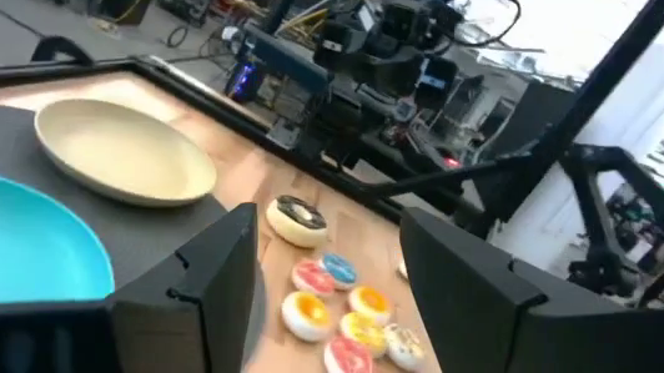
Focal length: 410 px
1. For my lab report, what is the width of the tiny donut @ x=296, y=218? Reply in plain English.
To fit around the tiny donut @ x=296, y=218, the fingers should spread 8.1 centimetres.
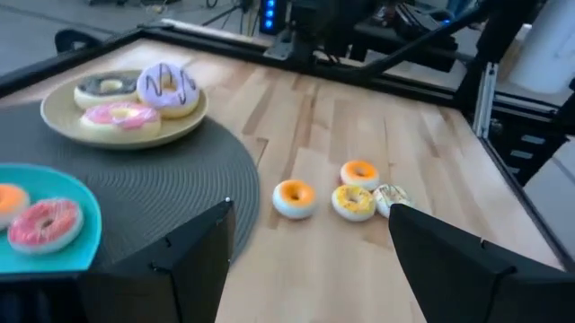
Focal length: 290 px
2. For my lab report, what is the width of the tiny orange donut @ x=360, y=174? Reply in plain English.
To fit around the tiny orange donut @ x=360, y=174, the fingers should spread 4.6 centimetres.
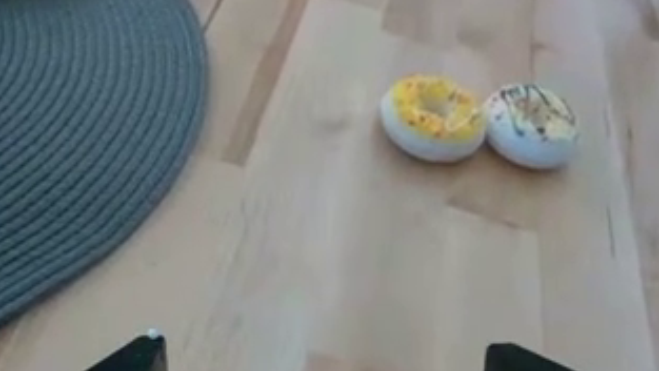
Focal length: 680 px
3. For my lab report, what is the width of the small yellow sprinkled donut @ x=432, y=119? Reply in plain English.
To fit around the small yellow sprinkled donut @ x=432, y=119, the fingers should spread 4.7 centimetres.
